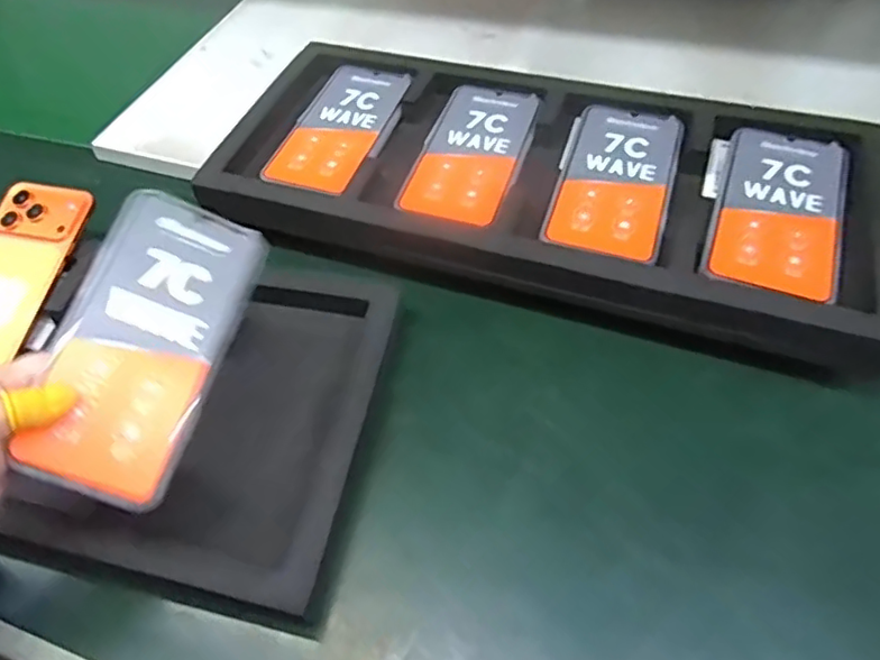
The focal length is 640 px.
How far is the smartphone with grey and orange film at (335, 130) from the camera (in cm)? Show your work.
Edge pixels: (260, 177), (409, 76)
Actual size ≈ 15.2 cm
Size in pixels = √((409 − 260)² + (177 − 76)²) = 180 px
Distance from the camera = focal length × actual size / size in pixels = 640 × 15.2 / 180 = 54.0 cm
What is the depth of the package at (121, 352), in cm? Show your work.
Edge pixels: (199, 207), (76, 492)
Actual size ≈ 16.6 cm
Size in pixels = √((199 − 76)² + (492 − 207)²) = 310 px
Distance from the camera = focal length × actual size / size in pixels = 640 × 16.6 / 310 = 34.3 cm
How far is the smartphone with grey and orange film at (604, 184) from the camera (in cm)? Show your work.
Edge pixels: (628, 110), (598, 253)
Actual size ≈ 10.9 cm
Size in pixels = √((628 − 598)² + (253 − 110)²) = 146 px
Distance from the camera = focal length × actual size / size in pixels = 640 × 10.9 / 146 = 47.8 cm
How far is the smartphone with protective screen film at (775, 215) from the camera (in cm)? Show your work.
Edge pixels: (794, 137), (768, 290)
Actual size ≈ 10.7 cm
Size in pixels = √((794 − 768)² + (290 − 137)²) = 155 px
Distance from the camera = focal length × actual size / size in pixels = 640 × 10.7 / 155 = 44.2 cm
